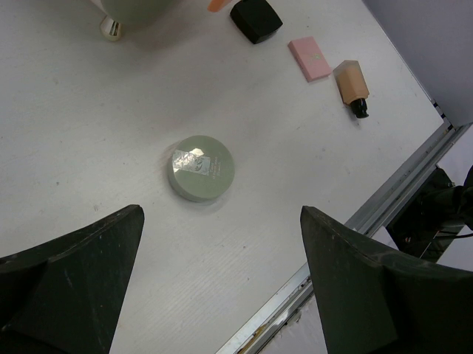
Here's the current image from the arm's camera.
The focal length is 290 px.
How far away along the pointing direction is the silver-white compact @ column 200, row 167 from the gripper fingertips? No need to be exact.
14cm

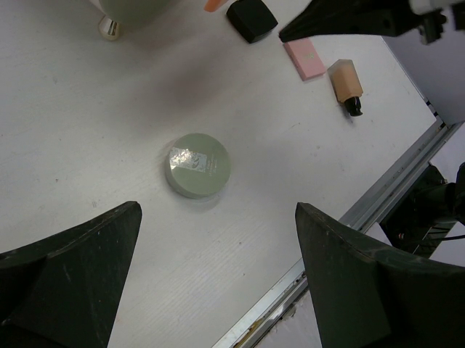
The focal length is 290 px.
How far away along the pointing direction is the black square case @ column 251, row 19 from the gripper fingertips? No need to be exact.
39cm

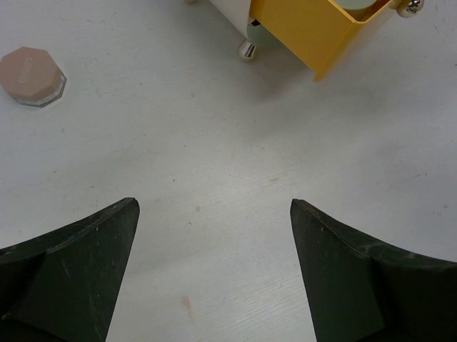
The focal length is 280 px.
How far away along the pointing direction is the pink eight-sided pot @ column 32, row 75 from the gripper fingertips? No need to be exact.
21cm

